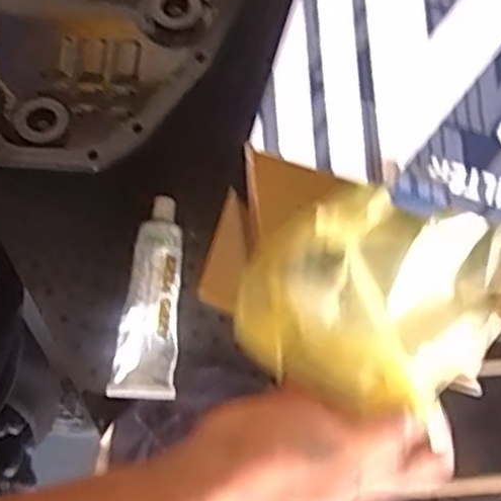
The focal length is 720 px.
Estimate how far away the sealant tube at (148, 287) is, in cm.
50.7
